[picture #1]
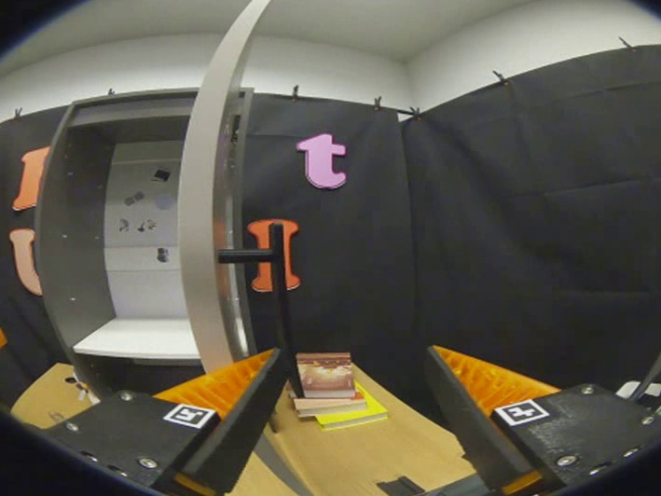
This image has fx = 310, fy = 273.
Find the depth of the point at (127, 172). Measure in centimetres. ~23.2 centimetres
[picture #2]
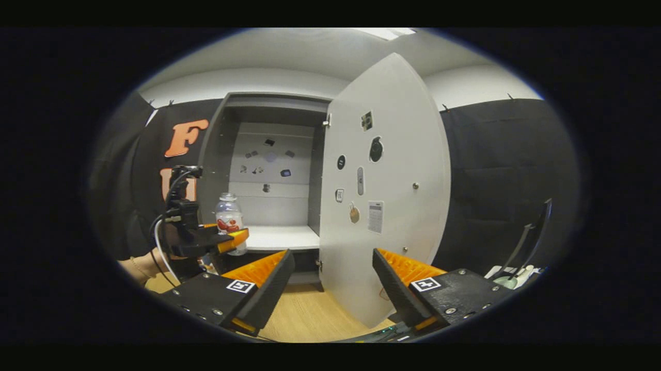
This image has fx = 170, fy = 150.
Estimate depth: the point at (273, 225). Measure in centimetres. ~27.1 centimetres
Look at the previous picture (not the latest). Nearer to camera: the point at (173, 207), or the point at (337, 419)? the point at (337, 419)
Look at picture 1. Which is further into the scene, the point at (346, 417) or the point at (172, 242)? the point at (172, 242)
